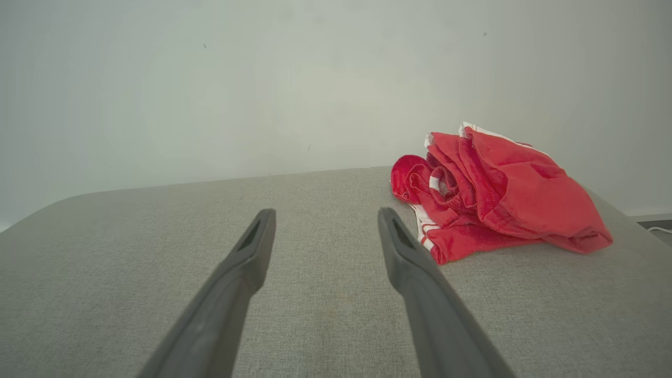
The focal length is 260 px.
Question: How far apart are point <175, 280> and point <58, 100> in real space, point to point? (Unit: cm)
Answer: 66.0 cm

Question: what depth is point <407, 183> at
(Unit: cm)
Answer: 34.0 cm

Question: Now determine: point <154, 55> or the garment at pixel <499, 197>, which is farther from the camera?
Answer: Point <154, 55>

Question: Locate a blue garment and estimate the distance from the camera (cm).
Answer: This image doesn't seem to have a blue garment in it.

